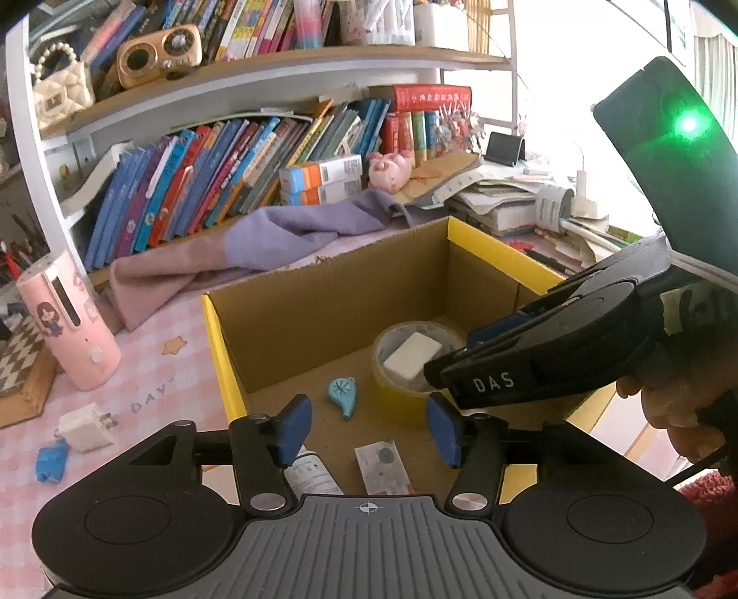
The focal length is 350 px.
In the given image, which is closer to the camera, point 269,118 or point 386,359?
point 386,359

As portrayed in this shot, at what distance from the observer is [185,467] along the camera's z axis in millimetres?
68

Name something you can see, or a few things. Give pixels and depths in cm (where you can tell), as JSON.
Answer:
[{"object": "cardboard box", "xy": [222, 350]}, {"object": "tape roll", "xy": [401, 396], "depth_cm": 25.9}, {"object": "flat printed packet", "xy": [383, 466], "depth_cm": 23.6}]

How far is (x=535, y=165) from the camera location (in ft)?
2.07

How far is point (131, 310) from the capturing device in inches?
16.20

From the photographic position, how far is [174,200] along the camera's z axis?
50.9cm

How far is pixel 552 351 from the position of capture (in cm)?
10.9

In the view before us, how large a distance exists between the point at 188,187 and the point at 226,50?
26.0cm

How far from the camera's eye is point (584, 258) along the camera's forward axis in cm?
45.8

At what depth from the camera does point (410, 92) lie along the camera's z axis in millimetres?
633

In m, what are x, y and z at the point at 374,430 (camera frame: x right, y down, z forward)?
(0.003, 0.094, 0.279)

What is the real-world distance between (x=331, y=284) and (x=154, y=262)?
0.33 metres

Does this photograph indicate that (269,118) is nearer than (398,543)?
No

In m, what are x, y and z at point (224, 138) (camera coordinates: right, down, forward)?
(-0.259, -0.320, 0.512)

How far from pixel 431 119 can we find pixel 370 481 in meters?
0.73

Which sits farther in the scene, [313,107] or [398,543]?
[313,107]

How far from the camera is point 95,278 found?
0.48 metres

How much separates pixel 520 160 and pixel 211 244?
637 mm
